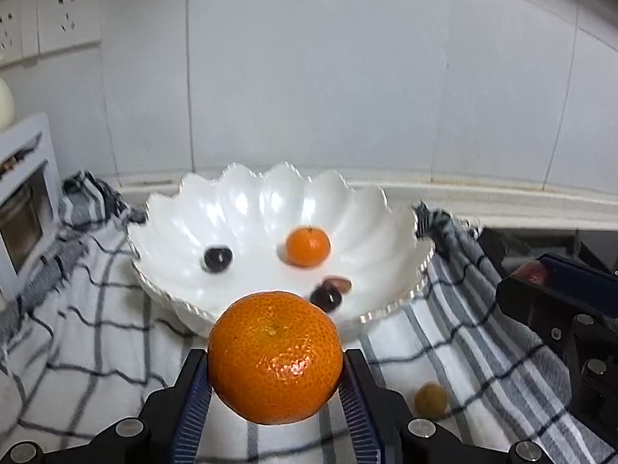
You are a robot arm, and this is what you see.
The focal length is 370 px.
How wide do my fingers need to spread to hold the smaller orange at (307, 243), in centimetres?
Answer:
4.7
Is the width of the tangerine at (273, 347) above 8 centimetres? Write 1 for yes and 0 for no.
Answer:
0
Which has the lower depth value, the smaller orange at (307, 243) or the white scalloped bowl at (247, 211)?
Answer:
smaller orange
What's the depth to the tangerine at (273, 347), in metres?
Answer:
0.105
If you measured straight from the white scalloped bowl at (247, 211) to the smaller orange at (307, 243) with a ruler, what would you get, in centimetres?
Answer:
10.4
